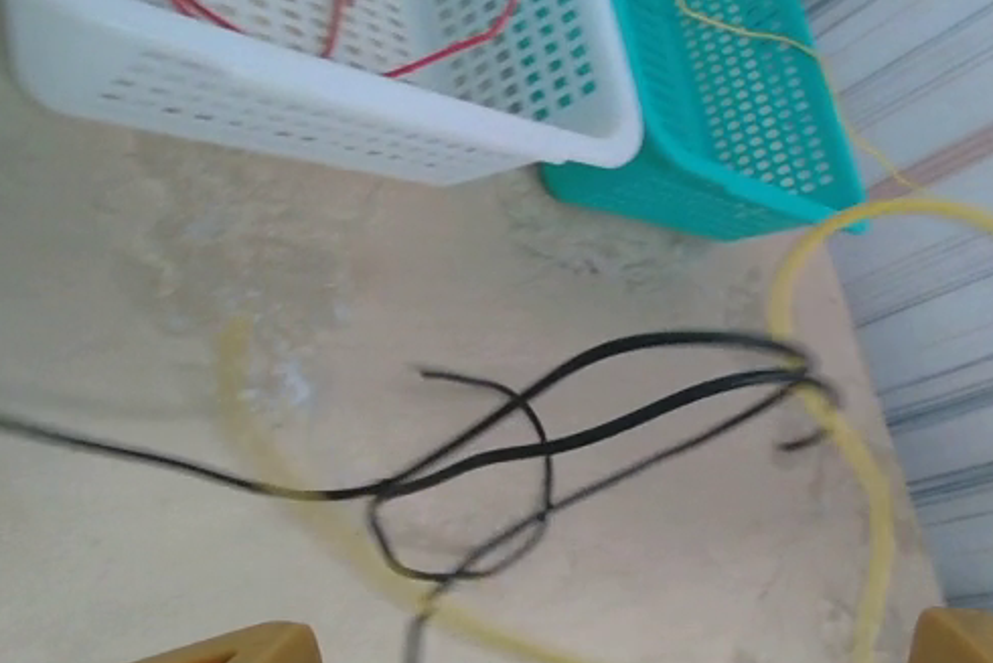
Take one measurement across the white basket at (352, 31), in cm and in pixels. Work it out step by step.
Physical size ≈ 24.6 cm
Edge pixels: (9, 31), (617, 31)
Size in the image = 617 − 9 = 608 px
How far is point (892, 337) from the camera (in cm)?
80.2
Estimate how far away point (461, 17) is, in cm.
42.6
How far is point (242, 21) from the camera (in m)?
0.351
